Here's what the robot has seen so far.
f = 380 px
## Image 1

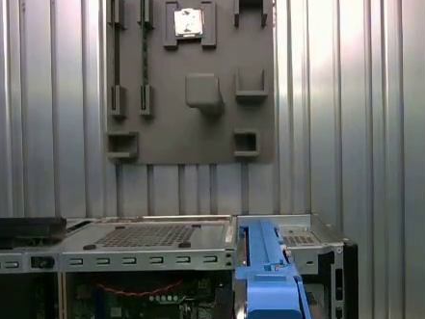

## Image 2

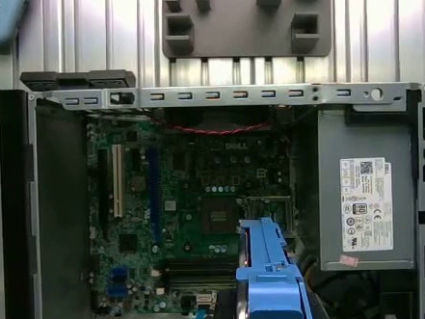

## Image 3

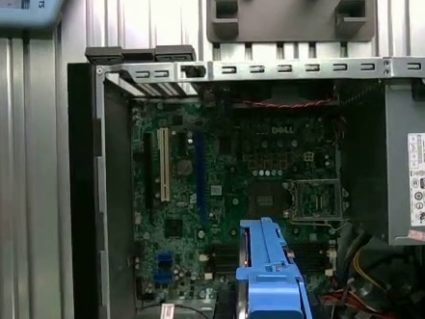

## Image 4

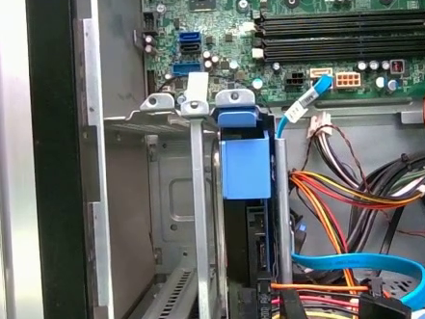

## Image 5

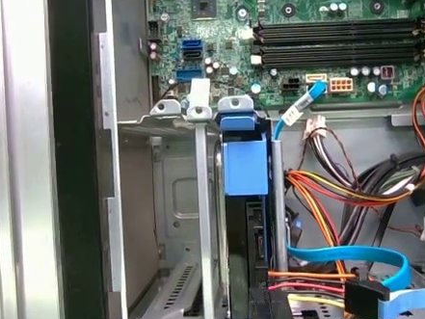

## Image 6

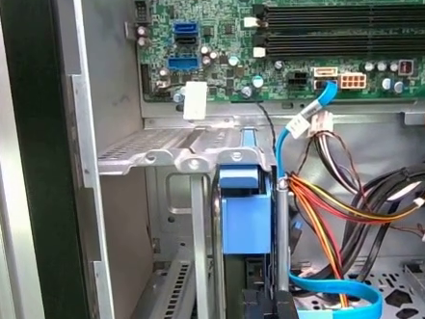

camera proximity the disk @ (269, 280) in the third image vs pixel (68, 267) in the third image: The disk @ (269, 280) in the third image.
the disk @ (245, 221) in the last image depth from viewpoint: 16.5 cm.
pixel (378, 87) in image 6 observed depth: 28.0 cm.
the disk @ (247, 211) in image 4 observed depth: 17.2 cm.
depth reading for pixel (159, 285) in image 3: 46.2 cm.
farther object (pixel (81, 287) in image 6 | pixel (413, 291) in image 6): Pixel (413, 291) in image 6.
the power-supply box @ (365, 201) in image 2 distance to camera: 30.8 cm.
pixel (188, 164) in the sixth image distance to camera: 16.1 cm.
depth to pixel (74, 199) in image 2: 43.0 cm.
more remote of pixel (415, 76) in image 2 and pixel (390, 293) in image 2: Pixel (415, 76) in image 2.
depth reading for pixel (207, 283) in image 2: 45.8 cm.
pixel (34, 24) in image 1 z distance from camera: 50.2 cm.
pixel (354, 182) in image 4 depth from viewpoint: 27.6 cm.
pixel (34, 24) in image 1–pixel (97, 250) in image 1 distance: 33.3 cm.
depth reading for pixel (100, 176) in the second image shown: 46.9 cm.
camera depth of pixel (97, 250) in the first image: 32.4 cm.
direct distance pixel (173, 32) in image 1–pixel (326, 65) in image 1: 19.5 cm.
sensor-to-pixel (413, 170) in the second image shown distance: 30.0 cm.
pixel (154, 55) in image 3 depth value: 32.6 cm.
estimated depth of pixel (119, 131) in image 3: 39.7 cm.
